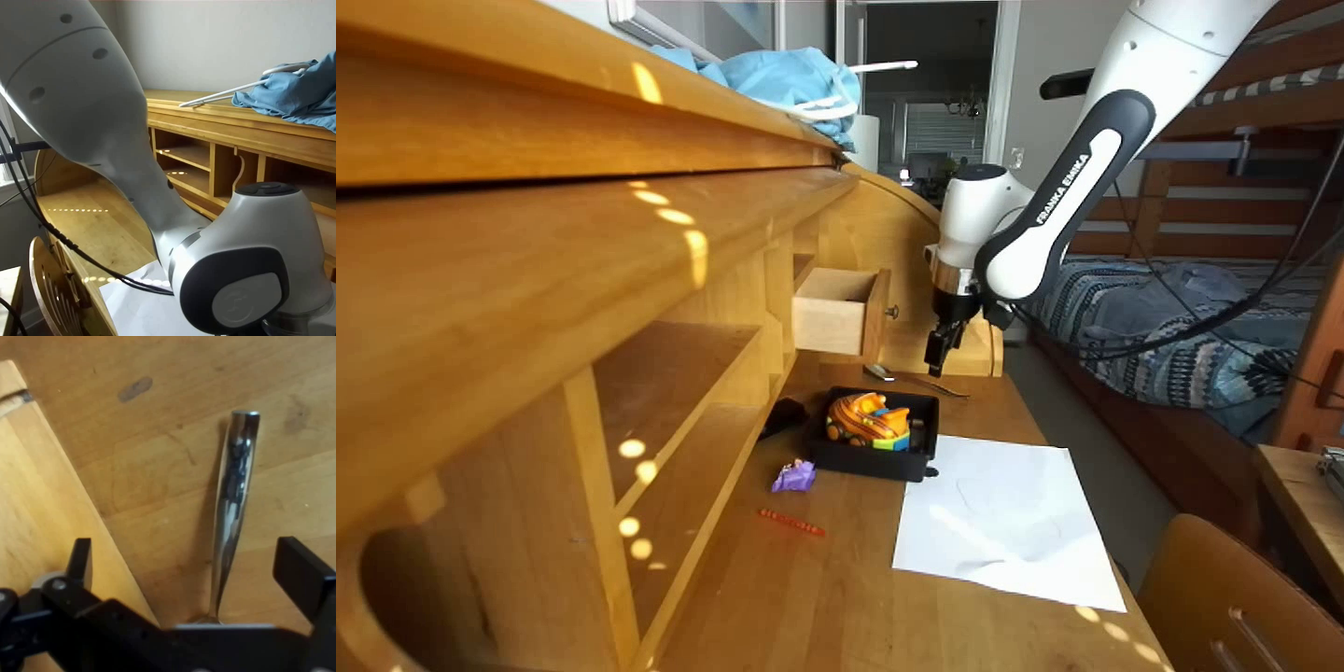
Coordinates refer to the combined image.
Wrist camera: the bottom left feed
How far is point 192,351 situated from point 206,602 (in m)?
0.158

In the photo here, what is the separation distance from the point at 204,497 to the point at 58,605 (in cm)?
12.2

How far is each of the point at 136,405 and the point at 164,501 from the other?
0.059 m

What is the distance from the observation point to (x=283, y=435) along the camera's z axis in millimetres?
182

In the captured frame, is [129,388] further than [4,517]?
Yes

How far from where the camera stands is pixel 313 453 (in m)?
0.184

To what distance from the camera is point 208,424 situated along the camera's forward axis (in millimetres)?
184

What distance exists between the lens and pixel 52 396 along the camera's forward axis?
0.189 m

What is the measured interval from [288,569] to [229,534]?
0.168ft

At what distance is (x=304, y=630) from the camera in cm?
23.4

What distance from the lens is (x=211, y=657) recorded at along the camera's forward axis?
78 millimetres

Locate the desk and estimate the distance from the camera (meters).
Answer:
[147,452], 0.196 meters

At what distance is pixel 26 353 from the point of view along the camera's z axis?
7.06 inches

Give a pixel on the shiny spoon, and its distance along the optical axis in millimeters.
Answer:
[231,508], 197 millimeters

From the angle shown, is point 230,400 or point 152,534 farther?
point 152,534

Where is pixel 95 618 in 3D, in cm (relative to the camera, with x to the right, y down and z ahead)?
(-1.9, 3.0, 8.9)

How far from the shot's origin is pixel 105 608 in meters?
0.093

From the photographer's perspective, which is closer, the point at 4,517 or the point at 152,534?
the point at 4,517

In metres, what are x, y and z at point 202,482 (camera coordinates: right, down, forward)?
(0.019, -0.012, 0.200)
